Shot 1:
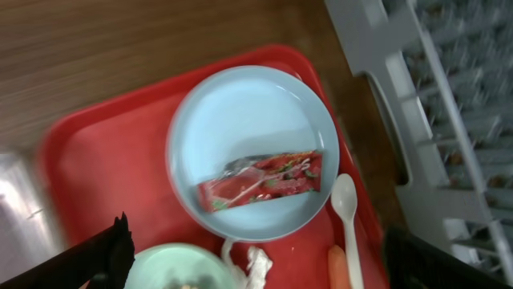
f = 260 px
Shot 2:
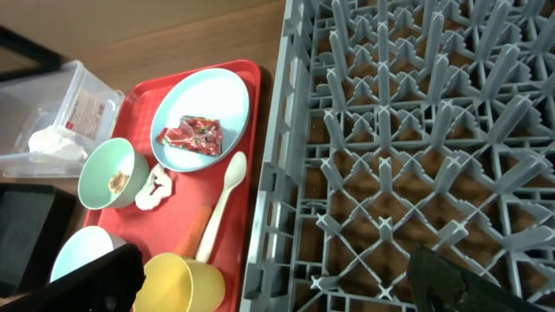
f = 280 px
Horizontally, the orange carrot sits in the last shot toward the left.
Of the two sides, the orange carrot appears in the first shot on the right.
